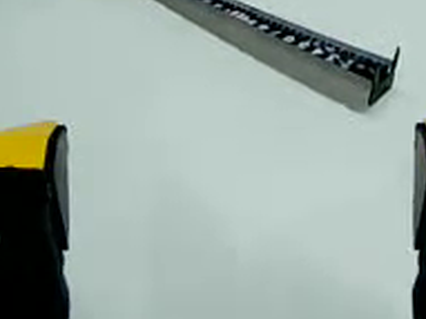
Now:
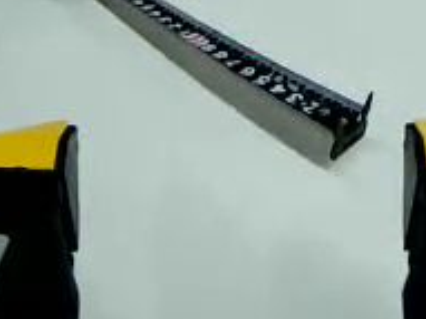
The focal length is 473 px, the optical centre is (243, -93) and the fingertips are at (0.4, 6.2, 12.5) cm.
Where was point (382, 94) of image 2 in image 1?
[405, 51]
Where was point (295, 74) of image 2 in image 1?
[331, 39]
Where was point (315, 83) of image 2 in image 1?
[349, 45]
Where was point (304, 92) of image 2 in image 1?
[340, 53]
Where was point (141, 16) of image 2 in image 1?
[182, 0]
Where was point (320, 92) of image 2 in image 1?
[353, 52]
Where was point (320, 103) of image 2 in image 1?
[355, 60]
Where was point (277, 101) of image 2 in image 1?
[318, 62]
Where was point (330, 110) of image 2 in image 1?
[365, 65]
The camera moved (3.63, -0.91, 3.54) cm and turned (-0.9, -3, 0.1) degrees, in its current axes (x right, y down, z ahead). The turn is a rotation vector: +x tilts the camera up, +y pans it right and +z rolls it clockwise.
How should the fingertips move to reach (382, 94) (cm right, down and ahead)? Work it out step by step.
Same point in image 1: (405, 51)
Lens distortion: large, but it has little effect on this depth
Corrected for the turn = (405, 51) rotated by (0.9, 3, -0.1) degrees = (433, 45)
Parallax in x = 433 - 382 = 51 px
Pixels from centre = 433 - 243 = 190 px
Depth = (focal length * move right - pixels from centre * move ahead) / parallax = (473 * 3.63 - 190 * 3.54) / 51 = (1716.99 - 672.6) / 51 = 1044.39 / 51 = 20.5 cm
Right of the camera: about 6.6 cm
Down from the camera: about 8.9 cm
Offset = (right, down, depth) - fingertips = (6.6, 8.9, 20.5) - (0.4, 6.2, 12.5) = (6.2, 2.7, 8.0) cm
Between the fingers? no
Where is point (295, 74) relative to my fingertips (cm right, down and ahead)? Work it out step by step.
Same point in image 1: (331, 39)
Lens distortion: small
Corrected for the turn = (331, 39) rotated by (0.9, 3, -0.1) degrees = (357, 32)
Parallax in x = 357 - 295 = 62 px
Pixels from centre = 357 - 243 = 114 px
Depth = (focal length * move right - pixels from centre * move ahead) / parallax = (473 * 3.63 - 114 * 3.54) / 62 = (1716.99 - 403.56) / 62 = 1313.43 / 62 = 21.2 cm
Right of the camera: about 2.5 cm
Down from the camera: about 7.9 cm
Offset = (right, down, depth) - fingertips = (2.5, 7.9, 21.2) - (0.4, 6.2, 12.5) = (2.1, 1.7, 8.7) cm
Between the fingers? no
